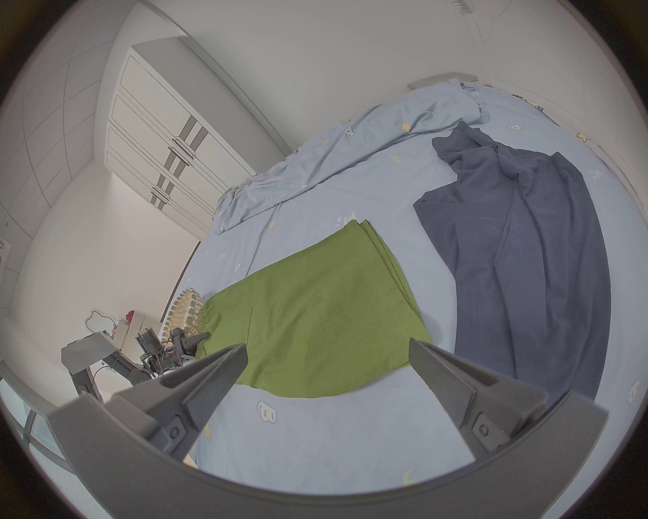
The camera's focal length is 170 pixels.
Find which of the point at <388, 297> and the point at <434, 373> lies farther from the camera.

The point at <388, 297>

Taking depth into account, what's the distance between the point at <434, 373> and the point at <388, 297>? Spell it out.

Seventeen centimetres

How far is it from the point at <455, 248> over to the point at <407, 209>? Spell it out.

Thirteen centimetres

Figure out the depth difference between the point at <369, 232> and the closer point at <451, 331>
Spell it out.

Fifteen centimetres

